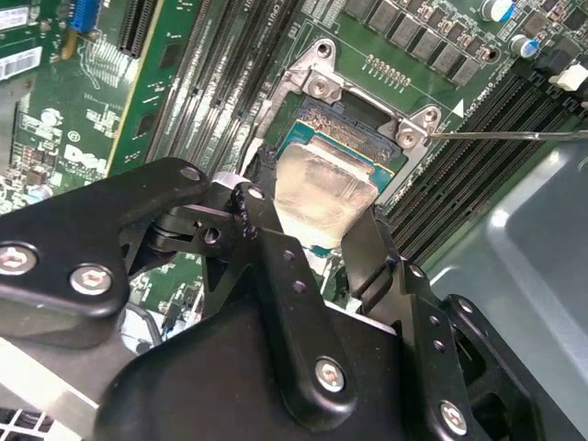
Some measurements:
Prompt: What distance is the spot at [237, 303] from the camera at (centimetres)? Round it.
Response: 8 centimeters

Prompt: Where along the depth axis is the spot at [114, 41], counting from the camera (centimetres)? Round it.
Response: 14 centimeters

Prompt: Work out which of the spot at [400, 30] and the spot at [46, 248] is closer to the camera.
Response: the spot at [46, 248]

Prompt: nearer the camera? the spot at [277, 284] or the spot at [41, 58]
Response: the spot at [277, 284]

